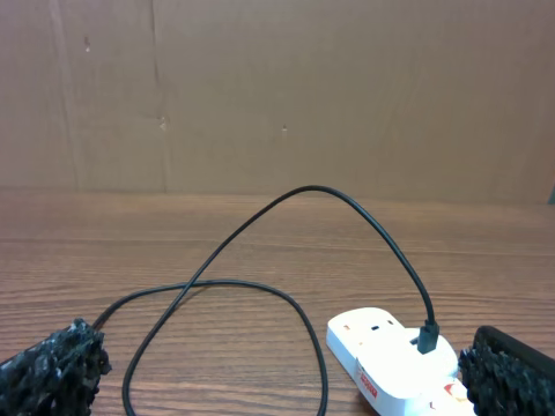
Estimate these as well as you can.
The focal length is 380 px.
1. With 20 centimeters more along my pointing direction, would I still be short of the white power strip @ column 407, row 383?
no
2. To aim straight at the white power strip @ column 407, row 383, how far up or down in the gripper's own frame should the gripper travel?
down: 13.5 centimeters
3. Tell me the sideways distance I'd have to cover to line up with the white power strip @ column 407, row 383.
right: 7.6 centimeters
